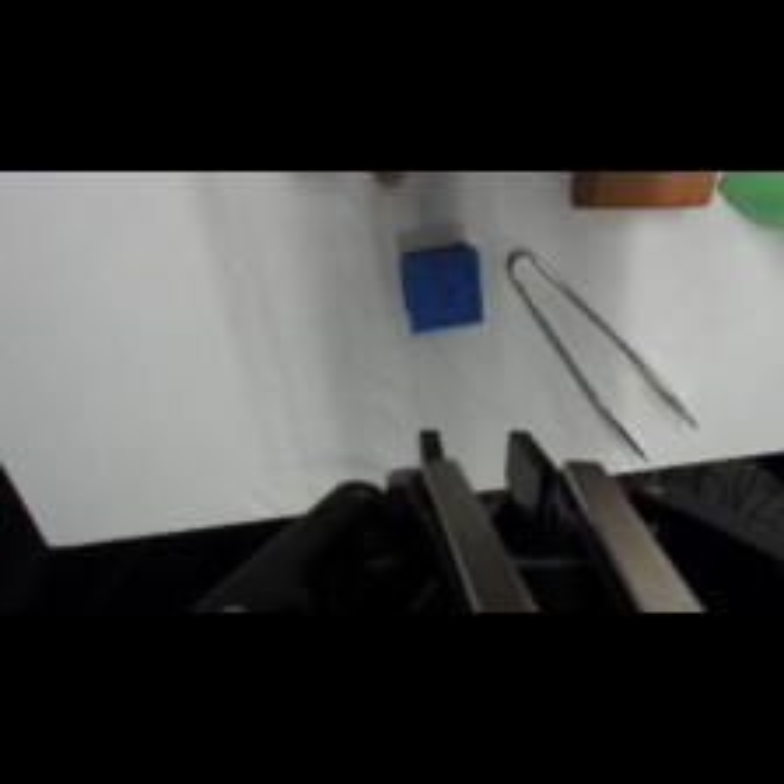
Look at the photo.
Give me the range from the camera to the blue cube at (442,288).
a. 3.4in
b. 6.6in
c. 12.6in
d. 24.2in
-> c. 12.6in
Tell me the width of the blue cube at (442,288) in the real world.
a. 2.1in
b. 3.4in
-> a. 2.1in
